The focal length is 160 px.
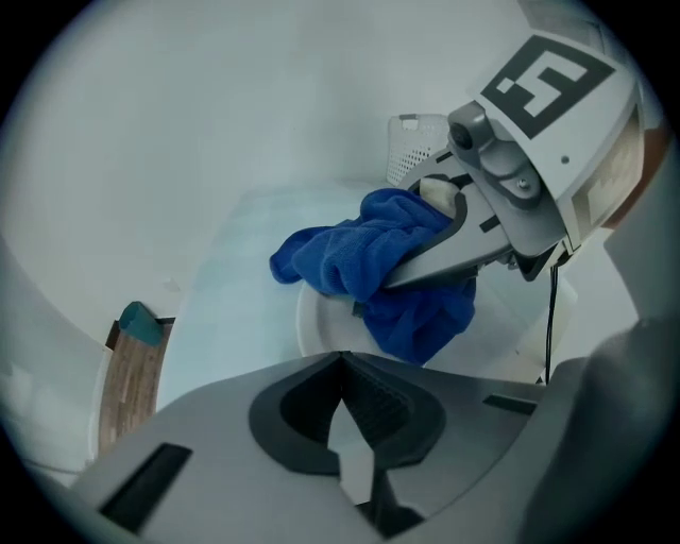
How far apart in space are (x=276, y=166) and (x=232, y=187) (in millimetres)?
168

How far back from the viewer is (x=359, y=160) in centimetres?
45.8

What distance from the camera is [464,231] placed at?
7.7cm

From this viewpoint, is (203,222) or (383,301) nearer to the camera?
(383,301)

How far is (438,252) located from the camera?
3.44 inches

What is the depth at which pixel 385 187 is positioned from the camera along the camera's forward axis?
1.501 ft

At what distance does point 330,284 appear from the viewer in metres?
0.115

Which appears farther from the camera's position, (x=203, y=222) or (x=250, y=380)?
(x=203, y=222)

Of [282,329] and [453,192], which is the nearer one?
[453,192]

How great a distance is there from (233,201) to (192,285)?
1.461 ft

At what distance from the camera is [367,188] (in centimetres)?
43.6

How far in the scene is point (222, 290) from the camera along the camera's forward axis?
0.521ft

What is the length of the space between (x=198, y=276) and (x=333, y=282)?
0.614 ft

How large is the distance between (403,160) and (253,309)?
509 millimetres

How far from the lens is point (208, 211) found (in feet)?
1.529

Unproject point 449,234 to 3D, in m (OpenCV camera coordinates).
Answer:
(0.065, -0.023, 0.083)

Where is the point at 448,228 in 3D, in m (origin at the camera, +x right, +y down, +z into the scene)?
(0.065, -0.027, 0.084)
